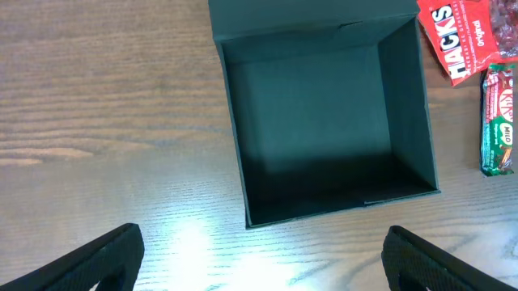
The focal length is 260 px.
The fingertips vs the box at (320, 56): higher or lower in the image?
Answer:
lower
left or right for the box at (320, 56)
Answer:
right
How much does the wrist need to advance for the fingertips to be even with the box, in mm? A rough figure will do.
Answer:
273 millimetres
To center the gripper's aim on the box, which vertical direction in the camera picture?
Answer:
up
